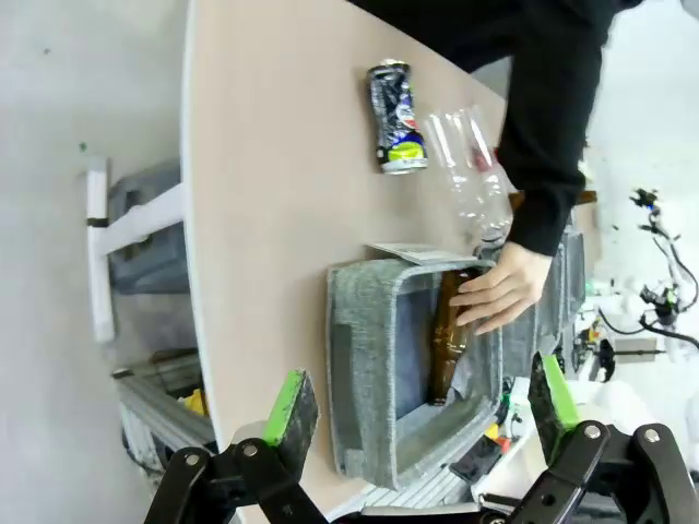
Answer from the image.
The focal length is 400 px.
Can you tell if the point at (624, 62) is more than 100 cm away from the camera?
yes
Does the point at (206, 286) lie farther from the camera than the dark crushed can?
no
